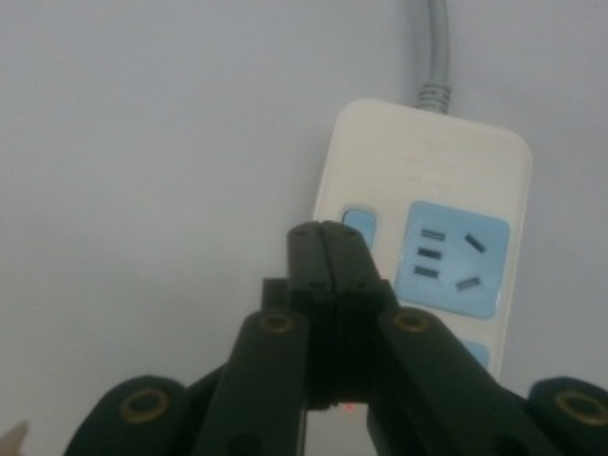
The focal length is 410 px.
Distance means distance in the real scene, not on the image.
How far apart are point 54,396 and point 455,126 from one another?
18.2 cm

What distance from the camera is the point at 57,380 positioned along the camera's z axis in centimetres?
15.7

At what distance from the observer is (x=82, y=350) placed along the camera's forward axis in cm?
15.9

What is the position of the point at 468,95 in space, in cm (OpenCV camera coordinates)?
(7.1, -5.7, 18.1)

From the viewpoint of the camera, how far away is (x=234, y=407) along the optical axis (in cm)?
5.2

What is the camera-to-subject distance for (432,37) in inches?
6.67

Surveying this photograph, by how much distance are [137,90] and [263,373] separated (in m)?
0.16

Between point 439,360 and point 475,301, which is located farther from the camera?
point 475,301

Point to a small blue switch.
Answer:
(361, 227)

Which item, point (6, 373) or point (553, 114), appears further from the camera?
point (553, 114)

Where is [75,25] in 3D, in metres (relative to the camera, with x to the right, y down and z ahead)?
(-0.102, -0.091, 0.179)

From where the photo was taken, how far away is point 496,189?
144 millimetres

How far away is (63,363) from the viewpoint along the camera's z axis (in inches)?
6.24

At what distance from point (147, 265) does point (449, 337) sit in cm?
13.1

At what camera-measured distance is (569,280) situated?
171 mm

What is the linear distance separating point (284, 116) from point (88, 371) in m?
0.13

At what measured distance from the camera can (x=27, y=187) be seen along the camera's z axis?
16.8 centimetres

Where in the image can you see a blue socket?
[451,259]

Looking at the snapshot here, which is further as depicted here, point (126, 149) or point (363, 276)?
point (126, 149)
